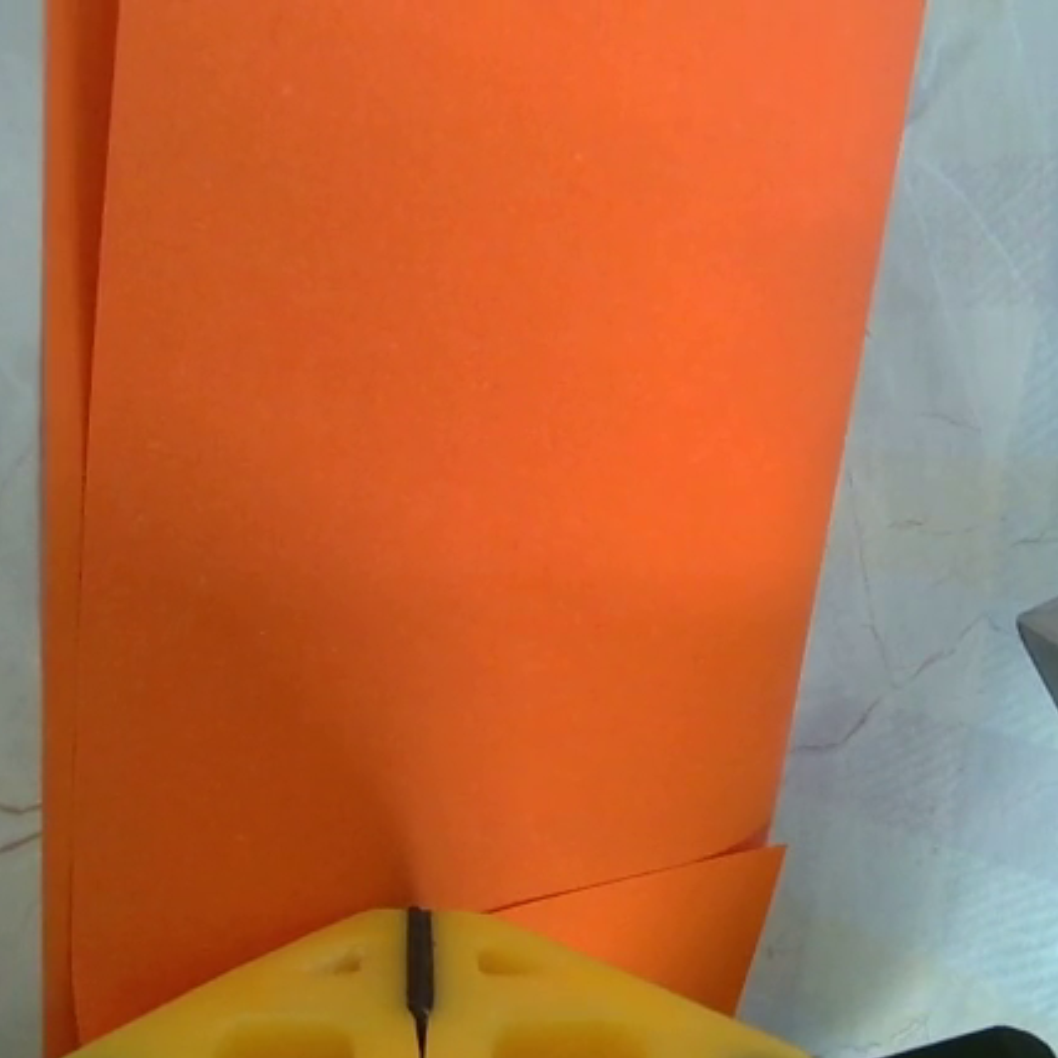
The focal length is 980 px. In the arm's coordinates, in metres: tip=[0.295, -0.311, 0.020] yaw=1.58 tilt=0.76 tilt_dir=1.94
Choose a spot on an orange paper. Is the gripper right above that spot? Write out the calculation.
Orange paper: at (486, 291)
Spot straight below the gripper: (406, 955)
Gap right in the picture ≈ 0.008 m
Gap up in the picture ≈ 0.062 m
Picture right, in the arm's axes = (cos(yaw), sin(yaw)) = (cos(1.58), sin(1.58)) = (-0.009, 1.000)
Picture up, in the arm's axes = (-sin(yaw), cos(yaw)) = (-1.000, -0.009)
Move = gap right · picture right + gap up · picture up = 0.008 · (-0.009, 1.000) + 0.062 · (-1.000, -0.009) = (-0.062, 0.007) m
Goal = tip + move = (0.295, -0.311) + (-0.062, 0.007) = (0.233, -0.304) m
Distance to move = √((-0.062)² + 0.007²) = 0.062 m
Lined up (within 0.02 m)? 0.062 ≥ 0.02, so no
